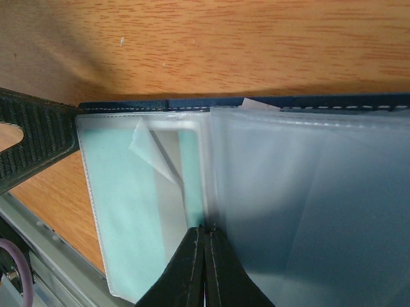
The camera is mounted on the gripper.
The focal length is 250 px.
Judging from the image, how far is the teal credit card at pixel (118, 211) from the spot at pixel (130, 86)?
approx. 2.1 inches
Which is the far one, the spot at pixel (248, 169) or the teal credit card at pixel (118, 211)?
the teal credit card at pixel (118, 211)
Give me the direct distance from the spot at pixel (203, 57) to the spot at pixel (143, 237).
approx. 3.0 inches
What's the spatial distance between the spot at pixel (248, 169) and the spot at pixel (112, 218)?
approx. 2.9 inches
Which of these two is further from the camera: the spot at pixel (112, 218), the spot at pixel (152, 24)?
the spot at pixel (112, 218)
